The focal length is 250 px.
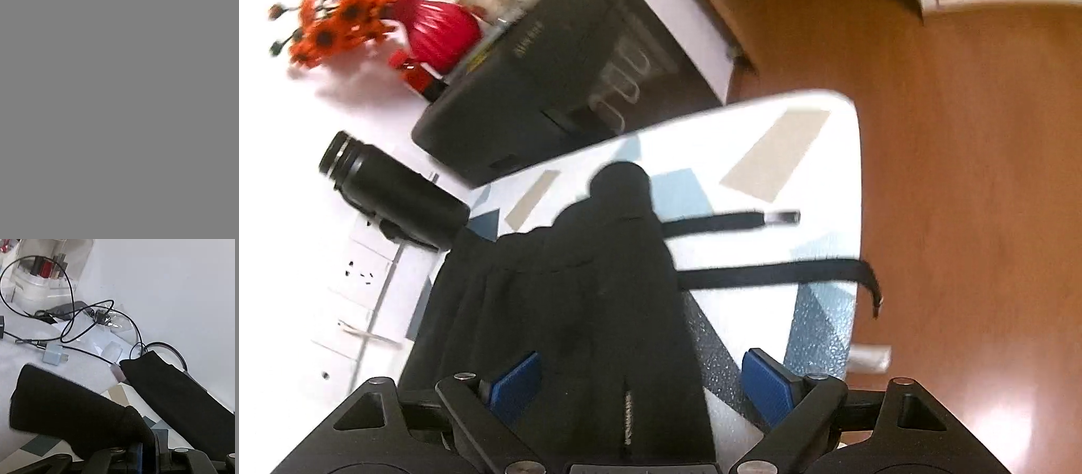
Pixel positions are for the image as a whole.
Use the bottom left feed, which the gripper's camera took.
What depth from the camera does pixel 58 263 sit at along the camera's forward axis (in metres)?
0.613

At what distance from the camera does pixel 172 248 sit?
56.8 cm

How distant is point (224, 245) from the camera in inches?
19.87

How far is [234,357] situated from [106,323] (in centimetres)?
34.7

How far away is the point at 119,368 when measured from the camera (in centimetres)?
55.1

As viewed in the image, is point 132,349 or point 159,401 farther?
point 132,349

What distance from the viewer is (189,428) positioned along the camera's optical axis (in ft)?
1.496

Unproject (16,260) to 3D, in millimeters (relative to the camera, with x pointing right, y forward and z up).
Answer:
(-267, 586, 251)

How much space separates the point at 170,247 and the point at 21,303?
0.393m

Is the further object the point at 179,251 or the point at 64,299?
the point at 64,299

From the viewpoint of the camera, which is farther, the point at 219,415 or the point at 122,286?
the point at 122,286

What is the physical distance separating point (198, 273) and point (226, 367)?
245 millimetres

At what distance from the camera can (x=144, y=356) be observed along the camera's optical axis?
598mm

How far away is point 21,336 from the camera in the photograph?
1.596ft

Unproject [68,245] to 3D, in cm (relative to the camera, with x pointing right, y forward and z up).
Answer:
(-13.4, 60.8, 29.2)

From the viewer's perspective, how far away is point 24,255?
610 mm

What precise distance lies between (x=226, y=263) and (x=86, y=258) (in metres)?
0.381
